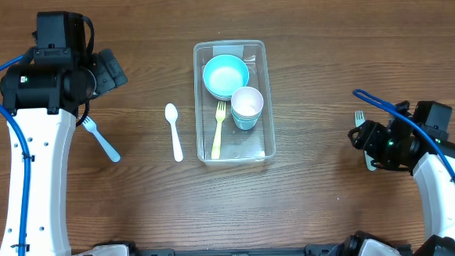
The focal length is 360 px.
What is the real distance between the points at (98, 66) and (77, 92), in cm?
16.4
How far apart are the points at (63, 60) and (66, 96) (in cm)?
7.1
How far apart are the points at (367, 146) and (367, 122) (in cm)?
5.5
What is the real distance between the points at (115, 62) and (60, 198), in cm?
28.2
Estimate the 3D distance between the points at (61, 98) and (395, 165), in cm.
67.0
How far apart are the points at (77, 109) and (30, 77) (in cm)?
6.7
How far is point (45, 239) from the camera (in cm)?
38.2
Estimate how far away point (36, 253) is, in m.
0.376
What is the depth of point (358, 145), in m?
0.773
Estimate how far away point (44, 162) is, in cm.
40.0
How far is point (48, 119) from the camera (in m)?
0.410
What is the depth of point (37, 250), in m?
0.377
